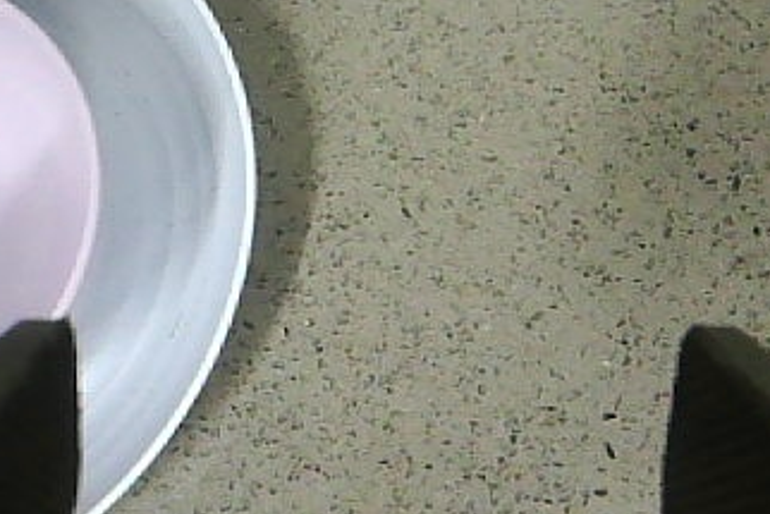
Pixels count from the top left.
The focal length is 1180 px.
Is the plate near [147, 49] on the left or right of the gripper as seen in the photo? Left
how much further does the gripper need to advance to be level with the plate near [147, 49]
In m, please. 0.251 meters
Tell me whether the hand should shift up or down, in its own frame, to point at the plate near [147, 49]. Down
